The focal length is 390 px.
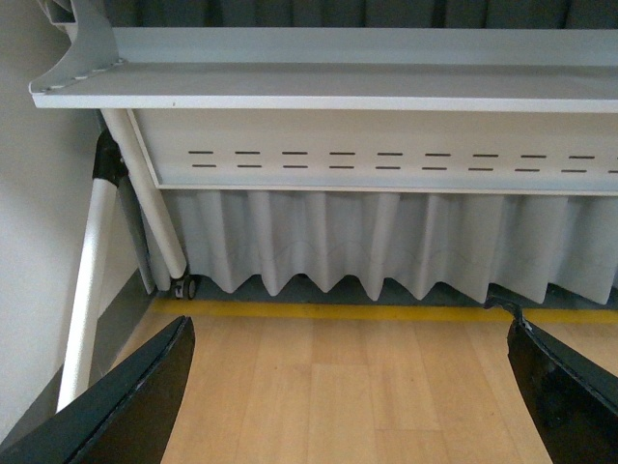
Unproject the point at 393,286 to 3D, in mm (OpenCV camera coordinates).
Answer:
(217, 125, 987)

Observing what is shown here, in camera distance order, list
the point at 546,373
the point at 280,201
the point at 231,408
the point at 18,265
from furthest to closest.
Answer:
the point at 280,201 > the point at 231,408 > the point at 18,265 > the point at 546,373

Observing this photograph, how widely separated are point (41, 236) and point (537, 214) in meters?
0.96

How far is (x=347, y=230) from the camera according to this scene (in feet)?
2.86

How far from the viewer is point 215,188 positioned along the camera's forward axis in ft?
2.57

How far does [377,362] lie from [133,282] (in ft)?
1.84

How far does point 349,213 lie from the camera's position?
840mm

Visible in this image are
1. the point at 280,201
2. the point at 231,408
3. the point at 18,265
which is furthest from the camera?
the point at 280,201

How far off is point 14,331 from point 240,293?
18.68 inches

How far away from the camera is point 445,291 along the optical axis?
97.1cm

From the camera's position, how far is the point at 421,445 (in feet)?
2.12

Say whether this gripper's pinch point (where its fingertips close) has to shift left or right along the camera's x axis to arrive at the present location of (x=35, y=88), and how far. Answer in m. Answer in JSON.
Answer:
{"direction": "left", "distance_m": 0.357}

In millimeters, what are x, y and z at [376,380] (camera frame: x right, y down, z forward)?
(133, 281, 758)

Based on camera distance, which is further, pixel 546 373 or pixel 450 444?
pixel 450 444

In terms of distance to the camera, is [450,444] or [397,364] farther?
[397,364]

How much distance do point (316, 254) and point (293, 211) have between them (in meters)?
0.12

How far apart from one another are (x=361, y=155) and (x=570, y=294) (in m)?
0.62

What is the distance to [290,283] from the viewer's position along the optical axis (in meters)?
1.03

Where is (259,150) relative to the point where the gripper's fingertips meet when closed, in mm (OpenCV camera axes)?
(-103, -188, 633)

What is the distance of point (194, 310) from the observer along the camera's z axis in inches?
35.59

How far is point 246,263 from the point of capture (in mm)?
939

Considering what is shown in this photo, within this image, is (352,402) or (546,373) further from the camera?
(352,402)

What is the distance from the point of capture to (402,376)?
0.77 m

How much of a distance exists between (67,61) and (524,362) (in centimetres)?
65.5

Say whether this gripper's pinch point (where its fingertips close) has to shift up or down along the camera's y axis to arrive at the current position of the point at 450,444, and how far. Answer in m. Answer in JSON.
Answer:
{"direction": "down", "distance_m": 0.328}

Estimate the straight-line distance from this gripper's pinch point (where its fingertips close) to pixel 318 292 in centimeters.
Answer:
87.6

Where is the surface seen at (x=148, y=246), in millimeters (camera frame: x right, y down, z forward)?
(-378, 22, 905)
